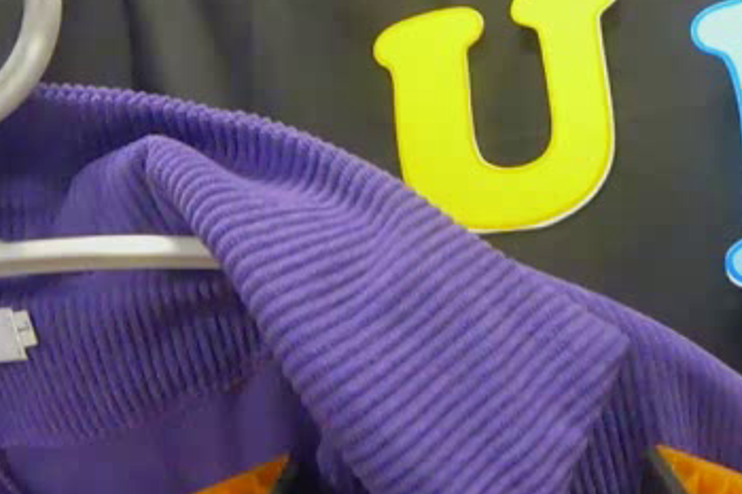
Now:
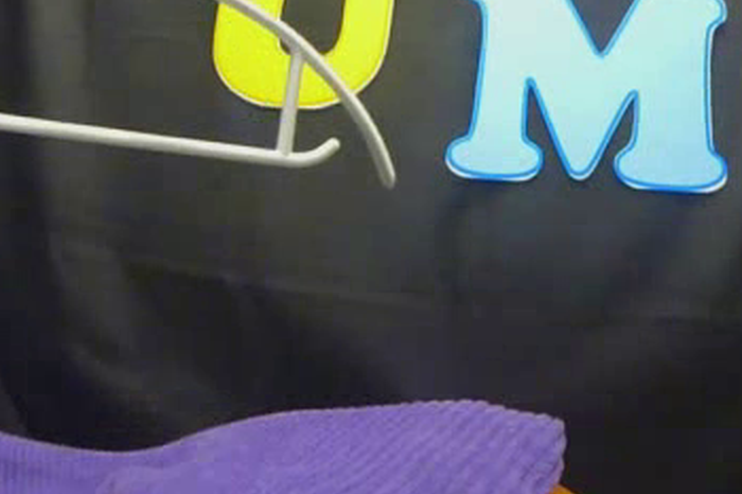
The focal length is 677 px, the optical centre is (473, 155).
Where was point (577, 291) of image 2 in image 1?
out of view
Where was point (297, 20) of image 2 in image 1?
[494, 121]
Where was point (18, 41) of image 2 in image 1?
hidden
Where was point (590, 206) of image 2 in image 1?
out of view
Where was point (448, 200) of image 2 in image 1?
[734, 321]
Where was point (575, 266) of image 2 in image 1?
out of view
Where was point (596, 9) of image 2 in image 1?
out of view
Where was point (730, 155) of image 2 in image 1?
out of view
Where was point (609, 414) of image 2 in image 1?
out of view
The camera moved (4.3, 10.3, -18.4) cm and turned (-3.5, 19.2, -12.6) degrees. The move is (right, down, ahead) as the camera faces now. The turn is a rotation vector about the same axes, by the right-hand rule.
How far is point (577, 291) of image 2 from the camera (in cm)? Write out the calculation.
Same point in image 1: out of view, so can't triangulate
Depth by eye ≈ 84.9 cm
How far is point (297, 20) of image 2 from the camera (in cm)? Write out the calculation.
Same point in image 1: (494, 121)
Lens distortion: too large to triangulate
Depth by eye ≈ 91.2 cm
